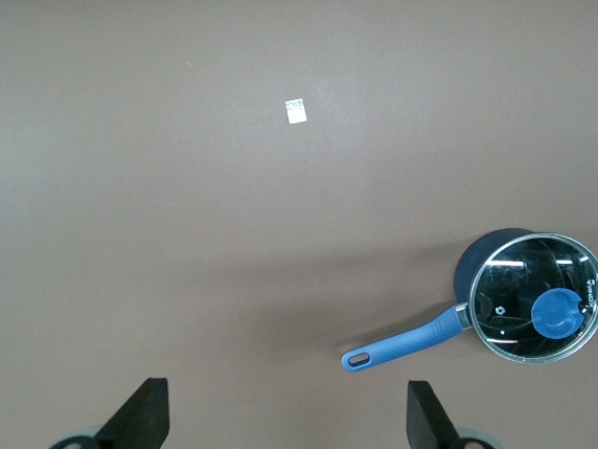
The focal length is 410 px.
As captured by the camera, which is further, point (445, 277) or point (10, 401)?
point (10, 401)

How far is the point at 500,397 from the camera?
1.955 ft

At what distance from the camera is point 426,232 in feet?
1.877

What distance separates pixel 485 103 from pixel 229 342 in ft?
1.649

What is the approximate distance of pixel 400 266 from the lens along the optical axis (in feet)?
1.905

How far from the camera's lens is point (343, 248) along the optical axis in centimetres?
58.3

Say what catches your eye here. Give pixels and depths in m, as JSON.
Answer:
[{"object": "black pot", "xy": [521, 292], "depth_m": 0.494}, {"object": "small pale tag", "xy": [295, 111], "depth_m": 0.563}, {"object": "blue knob", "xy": [557, 311], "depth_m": 0.447}]

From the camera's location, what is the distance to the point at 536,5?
0.525 metres

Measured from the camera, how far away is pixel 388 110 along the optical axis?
0.555 metres

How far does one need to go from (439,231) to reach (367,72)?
242 mm

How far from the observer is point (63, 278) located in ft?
2.019

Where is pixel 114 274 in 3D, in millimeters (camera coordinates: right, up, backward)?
(-274, -75, -610)

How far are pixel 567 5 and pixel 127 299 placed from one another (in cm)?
73.6

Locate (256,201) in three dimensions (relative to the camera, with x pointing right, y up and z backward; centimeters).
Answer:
(-6.0, 3.2, -58.2)

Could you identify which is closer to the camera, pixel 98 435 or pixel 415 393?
pixel 98 435

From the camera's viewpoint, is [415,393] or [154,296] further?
[154,296]

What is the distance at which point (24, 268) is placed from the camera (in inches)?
24.29

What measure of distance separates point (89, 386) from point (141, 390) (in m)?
0.595
